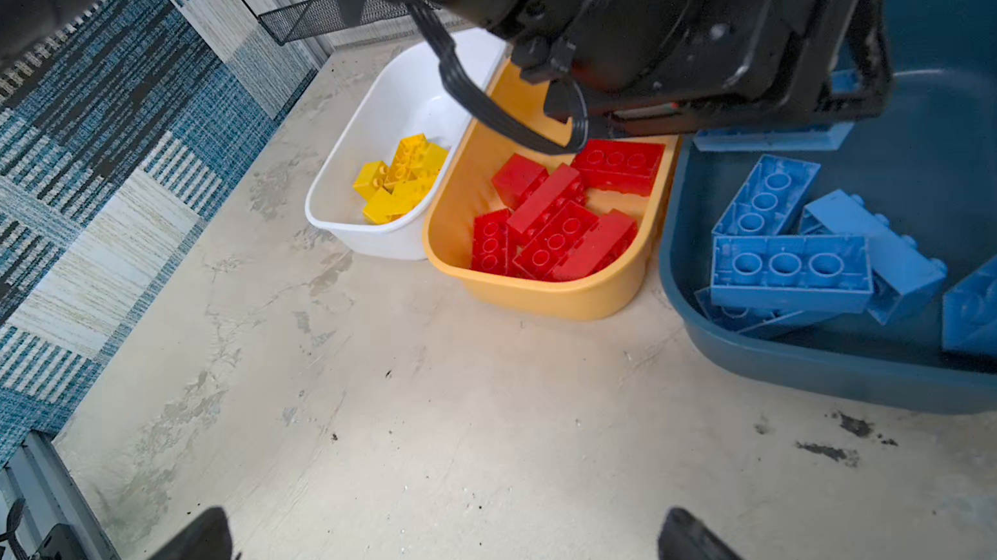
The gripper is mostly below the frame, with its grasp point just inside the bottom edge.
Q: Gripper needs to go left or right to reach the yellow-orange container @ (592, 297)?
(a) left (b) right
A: (b) right
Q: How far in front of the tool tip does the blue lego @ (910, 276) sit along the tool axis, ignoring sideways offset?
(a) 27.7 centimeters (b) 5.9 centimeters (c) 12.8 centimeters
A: (c) 12.8 centimeters
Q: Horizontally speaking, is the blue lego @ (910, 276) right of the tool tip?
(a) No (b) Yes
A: (b) Yes
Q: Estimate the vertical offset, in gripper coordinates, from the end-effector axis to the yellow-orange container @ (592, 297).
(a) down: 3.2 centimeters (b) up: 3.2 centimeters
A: (a) down: 3.2 centimeters
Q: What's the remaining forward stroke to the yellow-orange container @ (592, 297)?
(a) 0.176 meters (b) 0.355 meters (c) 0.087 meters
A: (a) 0.176 meters
